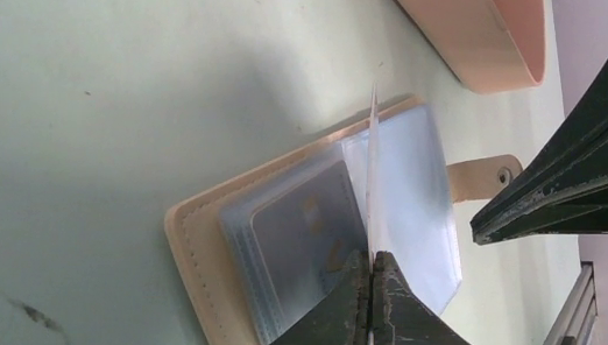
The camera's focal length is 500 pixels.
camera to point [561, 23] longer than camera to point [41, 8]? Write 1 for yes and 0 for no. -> 1
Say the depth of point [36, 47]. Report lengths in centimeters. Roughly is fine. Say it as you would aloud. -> eleven centimetres
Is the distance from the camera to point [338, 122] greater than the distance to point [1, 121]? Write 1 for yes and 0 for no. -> 1
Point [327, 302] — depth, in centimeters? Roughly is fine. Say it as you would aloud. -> ten centimetres
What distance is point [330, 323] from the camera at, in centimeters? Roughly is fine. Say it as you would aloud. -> nine centimetres
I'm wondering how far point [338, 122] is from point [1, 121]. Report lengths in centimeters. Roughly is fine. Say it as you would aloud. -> eleven centimetres
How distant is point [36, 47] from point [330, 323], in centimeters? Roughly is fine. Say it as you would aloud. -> eight centimetres
